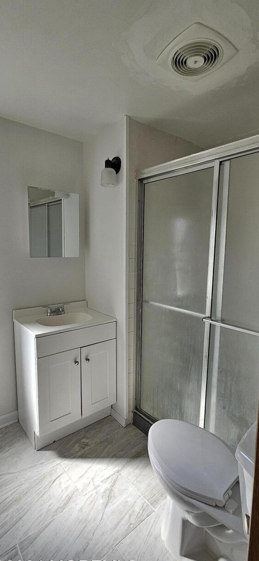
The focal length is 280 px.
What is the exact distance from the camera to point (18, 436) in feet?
6.80

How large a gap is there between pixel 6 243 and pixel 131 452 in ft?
5.67

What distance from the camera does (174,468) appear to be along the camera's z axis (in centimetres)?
119

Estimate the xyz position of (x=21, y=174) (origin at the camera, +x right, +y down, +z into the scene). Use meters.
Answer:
(-0.80, -0.79, 2.08)

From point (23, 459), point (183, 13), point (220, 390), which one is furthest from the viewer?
point (23, 459)

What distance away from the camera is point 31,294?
87.7 inches

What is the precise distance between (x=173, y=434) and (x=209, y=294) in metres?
0.75

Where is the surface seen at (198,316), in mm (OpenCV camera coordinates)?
(413, 216, 1657)

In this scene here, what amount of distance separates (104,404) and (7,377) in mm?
778

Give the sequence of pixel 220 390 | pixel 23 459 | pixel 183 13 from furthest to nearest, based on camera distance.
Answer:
1. pixel 23 459
2. pixel 220 390
3. pixel 183 13

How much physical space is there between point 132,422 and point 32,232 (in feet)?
5.53

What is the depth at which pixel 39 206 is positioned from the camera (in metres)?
2.15

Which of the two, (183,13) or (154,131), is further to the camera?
(154,131)

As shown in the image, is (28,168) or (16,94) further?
(28,168)

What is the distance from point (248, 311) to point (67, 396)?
135cm

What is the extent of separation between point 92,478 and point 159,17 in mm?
2336

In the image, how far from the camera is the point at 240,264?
140 centimetres

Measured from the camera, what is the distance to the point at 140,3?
3.30 ft

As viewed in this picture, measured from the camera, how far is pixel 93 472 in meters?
1.75

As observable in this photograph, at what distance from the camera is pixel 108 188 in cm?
212

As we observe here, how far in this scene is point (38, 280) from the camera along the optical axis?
88.9 inches

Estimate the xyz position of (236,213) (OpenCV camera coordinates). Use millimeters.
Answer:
(551, -344, 1408)
